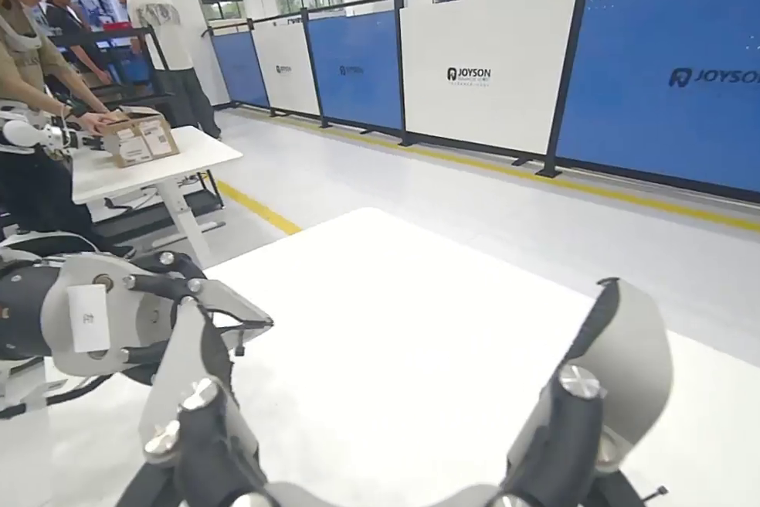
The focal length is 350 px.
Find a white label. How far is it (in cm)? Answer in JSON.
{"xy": [87, 300], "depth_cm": 21.0}
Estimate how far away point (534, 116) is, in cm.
222.6
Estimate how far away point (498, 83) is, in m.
2.279
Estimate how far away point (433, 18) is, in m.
2.375
